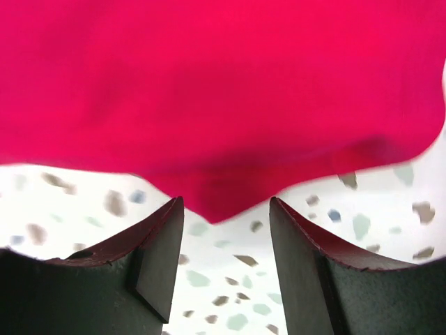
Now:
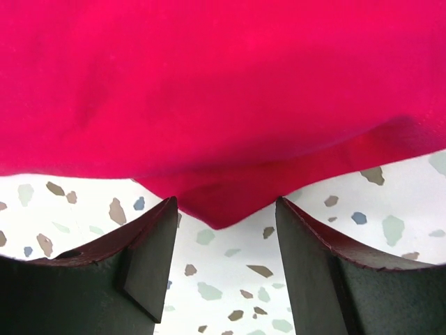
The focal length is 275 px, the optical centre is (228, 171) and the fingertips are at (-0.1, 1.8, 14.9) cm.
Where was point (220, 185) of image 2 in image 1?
[217, 184]
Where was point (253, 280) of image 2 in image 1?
[238, 269]
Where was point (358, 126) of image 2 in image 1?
[339, 139]
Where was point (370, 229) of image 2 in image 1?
[343, 225]
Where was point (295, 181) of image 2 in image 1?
[283, 182]
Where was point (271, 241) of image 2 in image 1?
[258, 235]
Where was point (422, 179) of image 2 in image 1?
[386, 183]
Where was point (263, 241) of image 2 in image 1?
[250, 234]
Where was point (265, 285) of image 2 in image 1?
[249, 273]
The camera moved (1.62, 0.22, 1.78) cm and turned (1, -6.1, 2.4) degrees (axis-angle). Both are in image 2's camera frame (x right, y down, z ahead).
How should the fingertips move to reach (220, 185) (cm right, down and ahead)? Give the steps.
Same point in image 1: (217, 184)
Lens distortion: small
With the camera's turn undone = (217, 184) rotated by (-1, 6.1, -2.4) degrees = (247, 189)
Shift in x = 247 - 220 = 27 px
Pixels from centre = 247 - 228 = 19 px
Depth = (focal length × move right - pixels from centre × move ahead) / shift = (275 × 1.62 - 19 × 1.78) / 27 = (445.5 - 33.82) / 27 = 411.68 / 27 = 15.2 cm
Right of the camera = (x - centre x) × depth / focal length = (220 - 228) × 15.2 / 275 = -0.4 cm
Down from the camera = (y - centre y) × depth / focal length = (185 - 171) × 15.2 / 275 = 0.8 cm
Offset = (right, down, depth) - fingertips = (-0.4, 0.8, 15.2) - (-0.1, 1.8, 14.9) = (-0.3, -1.0, 0.3) cm
Is that point where the fingertips would close? maybe
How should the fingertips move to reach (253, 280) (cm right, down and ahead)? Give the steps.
Same point in image 1: (238, 269)
Lens distortion: small
With the camera's turn undone = (238, 269) rotated by (-1, 6.1, -2.4) degrees = (272, 274)
Shift in x = 272 - 253 = 19 px
Pixels from centre = 272 - 228 = 44 px
Depth = (focal length × move right - pixels from centre × move ahead) / shift = (275 × 1.62 - 44 × 1.78) / 19 = (445.5 - 78.32) / 19 = 367.18 / 19 = 19.3 cm
Right of the camera = (x - centre x) × depth / focal length = (253 - 228) × 19.3 / 275 = 1.8 cm
Down from the camera = (y - centre y) × depth / focal length = (280 - 171) × 19.3 / 275 = 7.6 cm
Offset = (right, down, depth) - fingertips = (1.8, 7.6, 19.3) - (-0.1, 1.8, 14.9) = (1.9, 5.8, 4.4) cm
Is that point where the fingertips would close? no
